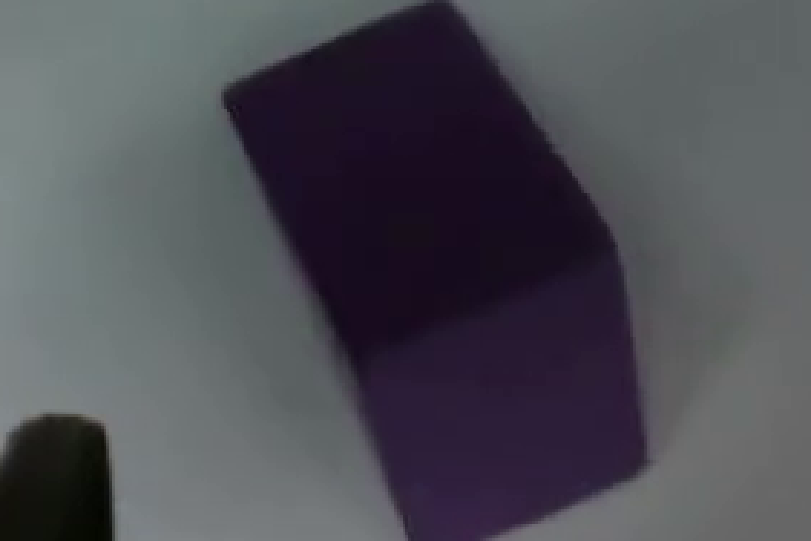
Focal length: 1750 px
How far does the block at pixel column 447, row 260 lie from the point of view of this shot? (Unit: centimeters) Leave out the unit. 17.5
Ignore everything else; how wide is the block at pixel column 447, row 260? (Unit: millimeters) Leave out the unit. 29
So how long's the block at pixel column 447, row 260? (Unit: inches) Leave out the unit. 2.3
